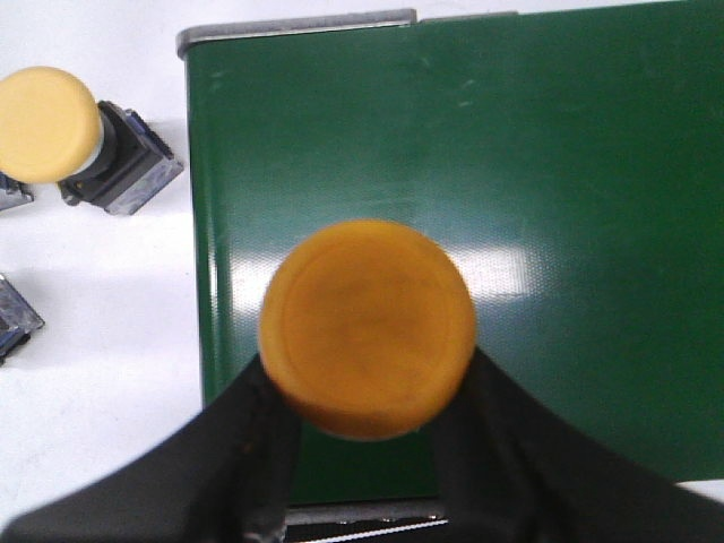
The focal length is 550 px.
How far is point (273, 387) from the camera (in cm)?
9.7
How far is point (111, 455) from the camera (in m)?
0.244
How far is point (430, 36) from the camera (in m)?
0.181
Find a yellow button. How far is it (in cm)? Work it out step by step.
Position in the image: (368, 317)
Edge pixels: (291, 252), (444, 405)
Apparent size = sqrt((444 - 291)^2 + (405 - 252)^2) = 216 px
Real size: about 3.8 cm
Depth = focal length * real size / apparent size = 550 * 3.8 / 216 = 9.7 cm
